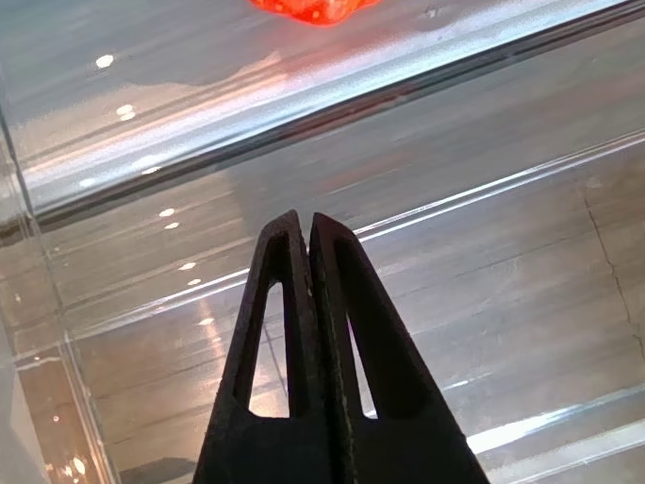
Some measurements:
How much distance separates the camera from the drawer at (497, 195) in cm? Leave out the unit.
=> 33
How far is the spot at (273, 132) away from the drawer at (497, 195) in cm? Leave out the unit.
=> 12
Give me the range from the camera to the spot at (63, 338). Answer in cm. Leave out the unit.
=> 31
